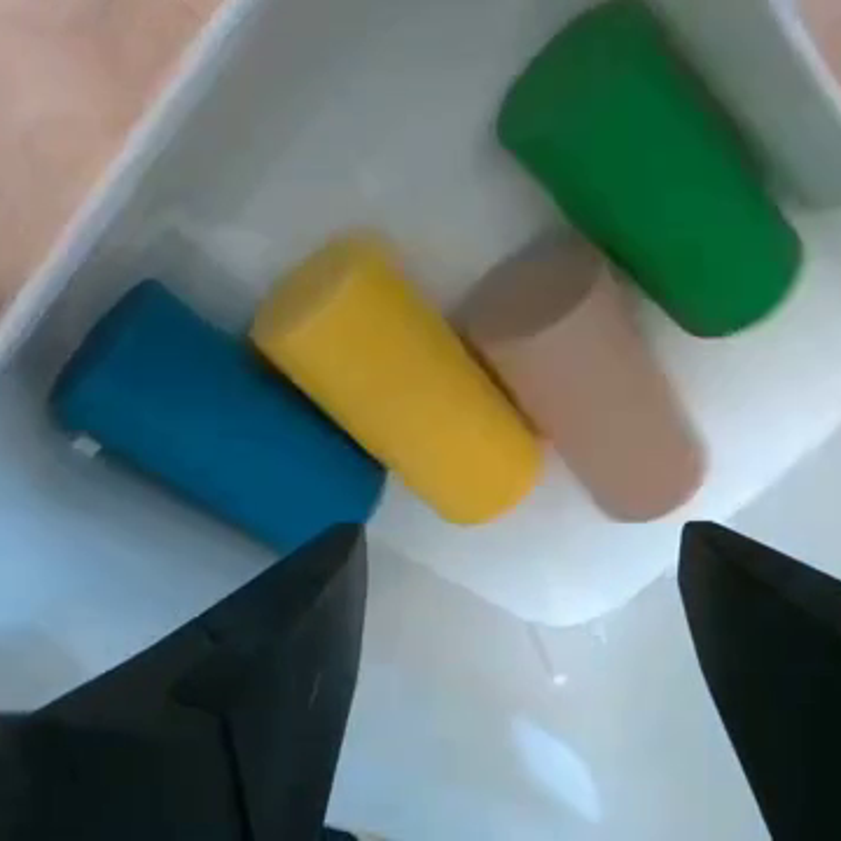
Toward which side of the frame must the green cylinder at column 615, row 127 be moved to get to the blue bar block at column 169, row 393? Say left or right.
Left.
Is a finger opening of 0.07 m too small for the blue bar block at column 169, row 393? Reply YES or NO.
NO.
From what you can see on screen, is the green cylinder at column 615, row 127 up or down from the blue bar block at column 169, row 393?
Up.
